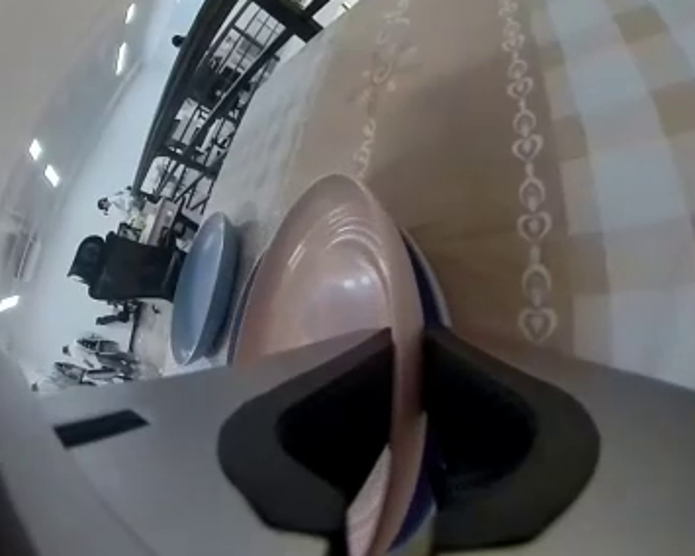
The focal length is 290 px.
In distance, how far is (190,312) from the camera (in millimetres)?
554

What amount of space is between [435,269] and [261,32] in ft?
16.95

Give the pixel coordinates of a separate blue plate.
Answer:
[208,286]

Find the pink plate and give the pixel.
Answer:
(329, 273)

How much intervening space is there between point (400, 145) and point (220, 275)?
0.29 m

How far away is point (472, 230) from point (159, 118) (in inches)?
63.74

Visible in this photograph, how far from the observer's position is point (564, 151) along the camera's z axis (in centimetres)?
12.4

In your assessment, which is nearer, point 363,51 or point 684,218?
point 684,218

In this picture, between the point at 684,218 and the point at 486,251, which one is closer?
the point at 684,218

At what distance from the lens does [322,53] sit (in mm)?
457

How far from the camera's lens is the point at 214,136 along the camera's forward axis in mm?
3688

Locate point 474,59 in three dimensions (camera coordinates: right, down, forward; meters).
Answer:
(0.100, -0.175, 0.181)

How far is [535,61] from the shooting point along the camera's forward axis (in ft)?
0.46

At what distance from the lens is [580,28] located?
111 millimetres

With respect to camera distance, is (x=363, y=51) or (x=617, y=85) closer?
(x=617, y=85)

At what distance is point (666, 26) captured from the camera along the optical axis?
2.61 inches

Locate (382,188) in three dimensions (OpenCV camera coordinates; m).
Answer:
(0.028, -0.072, 0.236)

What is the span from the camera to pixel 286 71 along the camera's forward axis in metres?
0.60

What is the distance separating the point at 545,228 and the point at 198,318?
0.55 meters
